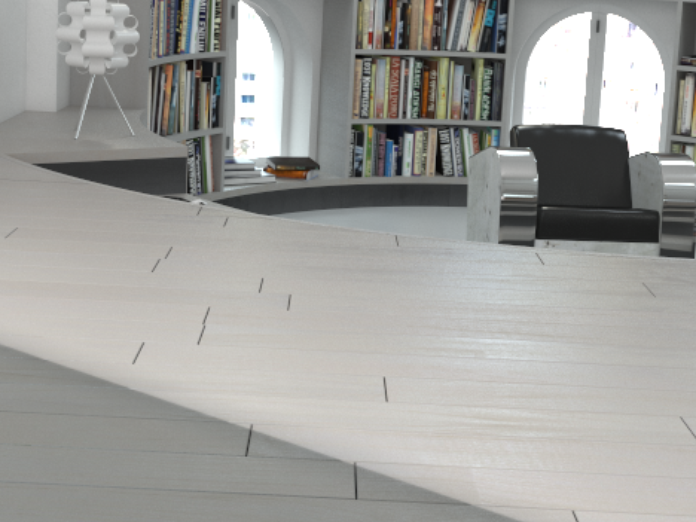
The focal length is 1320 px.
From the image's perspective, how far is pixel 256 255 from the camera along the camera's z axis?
3.11m

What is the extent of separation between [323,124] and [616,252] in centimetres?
264

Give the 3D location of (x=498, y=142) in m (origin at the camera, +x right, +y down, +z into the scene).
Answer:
(0.88, -0.69, 7.65)

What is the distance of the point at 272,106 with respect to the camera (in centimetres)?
1779

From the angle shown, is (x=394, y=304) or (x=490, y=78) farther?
(x=490, y=78)

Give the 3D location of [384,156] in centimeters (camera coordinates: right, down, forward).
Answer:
(21, -60, 752)

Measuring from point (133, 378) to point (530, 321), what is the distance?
0.86m

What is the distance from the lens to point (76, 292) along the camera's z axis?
270 centimetres

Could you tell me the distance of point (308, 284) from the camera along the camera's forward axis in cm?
286

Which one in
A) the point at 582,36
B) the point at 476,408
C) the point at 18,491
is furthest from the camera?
the point at 582,36

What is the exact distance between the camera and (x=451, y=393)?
220 cm

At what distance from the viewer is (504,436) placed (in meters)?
2.02

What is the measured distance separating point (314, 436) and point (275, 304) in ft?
2.44

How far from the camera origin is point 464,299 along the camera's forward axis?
2.81 meters

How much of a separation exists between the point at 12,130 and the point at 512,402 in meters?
3.24

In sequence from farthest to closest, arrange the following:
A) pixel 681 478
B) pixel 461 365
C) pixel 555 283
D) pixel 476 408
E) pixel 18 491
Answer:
pixel 555 283
pixel 461 365
pixel 476 408
pixel 681 478
pixel 18 491

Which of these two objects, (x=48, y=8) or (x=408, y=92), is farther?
(x=408, y=92)

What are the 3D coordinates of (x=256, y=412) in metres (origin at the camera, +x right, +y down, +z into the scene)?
(-0.14, 0.23, 2.06)

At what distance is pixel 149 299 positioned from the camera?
2674mm

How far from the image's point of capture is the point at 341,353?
239cm

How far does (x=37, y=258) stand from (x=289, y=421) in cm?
115

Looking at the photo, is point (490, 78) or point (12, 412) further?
point (490, 78)

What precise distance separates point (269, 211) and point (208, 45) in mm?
1056
